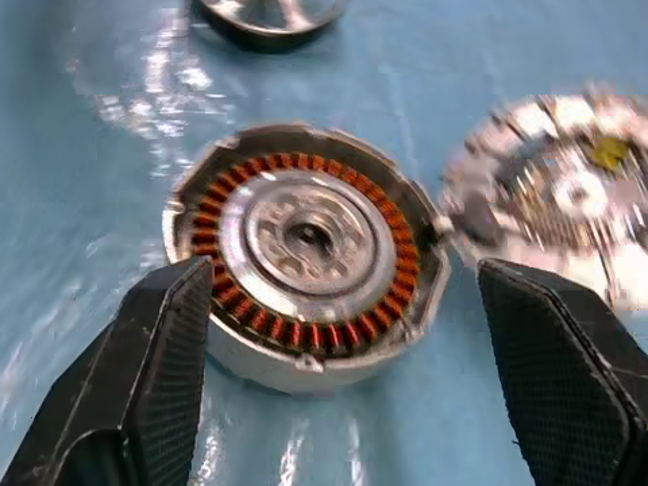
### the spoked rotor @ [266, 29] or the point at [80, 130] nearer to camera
The point at [80, 130].

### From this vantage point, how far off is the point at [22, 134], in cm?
19.8 centimetres.

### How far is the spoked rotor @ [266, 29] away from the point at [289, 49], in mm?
18 millimetres.

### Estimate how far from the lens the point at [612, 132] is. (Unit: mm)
192 millimetres.

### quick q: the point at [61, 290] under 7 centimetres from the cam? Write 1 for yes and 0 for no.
0

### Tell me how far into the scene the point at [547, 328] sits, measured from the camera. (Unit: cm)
8.1 centimetres.

